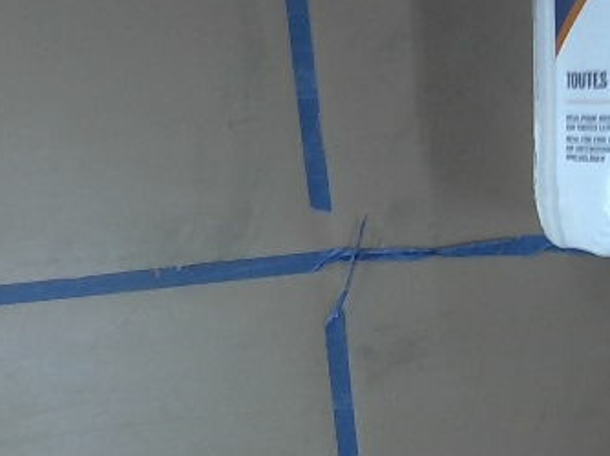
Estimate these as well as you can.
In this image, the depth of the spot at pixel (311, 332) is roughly 0.410 m.
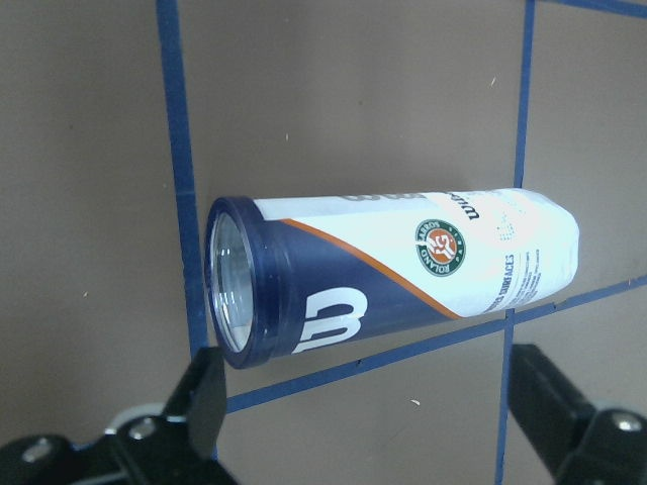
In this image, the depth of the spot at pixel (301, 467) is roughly 0.304 m.
